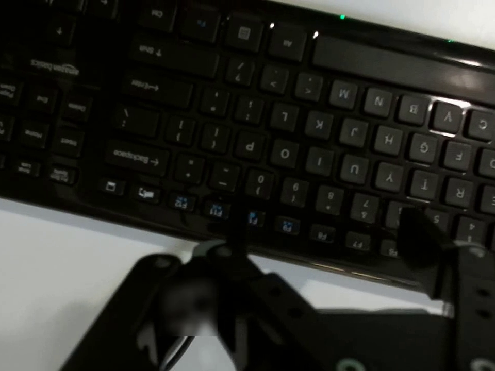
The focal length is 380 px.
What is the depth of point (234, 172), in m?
0.20
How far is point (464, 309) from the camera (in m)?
0.09
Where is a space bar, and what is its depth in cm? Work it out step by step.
Position in the image: (414, 69)
Edges: (413, 88), (420, 57)
Size in the image = sqrt((420 - 413)^2 + (88 - 57)^2) = 32 px
Actual size: about 1.7 cm
Depth = focal length * actual size / size in the image = 380 * 1.7 / 32 = 20.2 cm
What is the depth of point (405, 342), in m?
0.09
